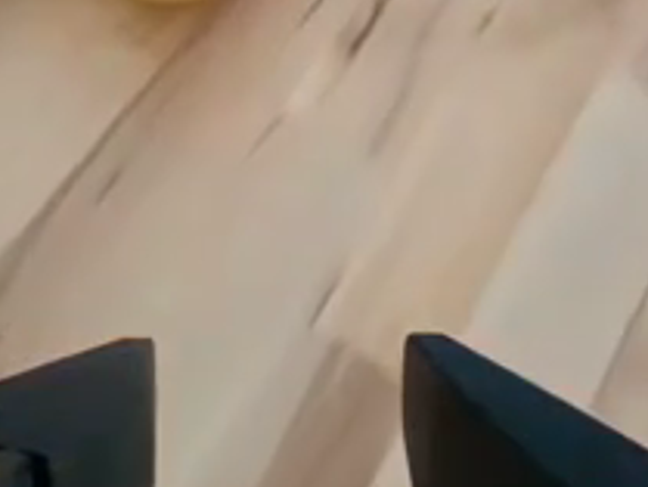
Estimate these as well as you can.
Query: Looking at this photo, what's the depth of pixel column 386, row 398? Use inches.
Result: 12.0
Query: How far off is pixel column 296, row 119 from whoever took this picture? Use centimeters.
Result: 34.6
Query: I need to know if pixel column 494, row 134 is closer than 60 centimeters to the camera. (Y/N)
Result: Y
